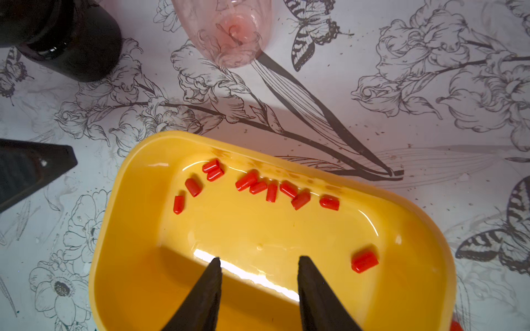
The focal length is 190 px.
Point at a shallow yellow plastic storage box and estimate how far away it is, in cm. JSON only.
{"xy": [155, 250], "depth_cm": 20.3}
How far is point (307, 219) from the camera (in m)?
0.19
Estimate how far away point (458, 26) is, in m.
0.18
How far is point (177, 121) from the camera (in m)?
0.22
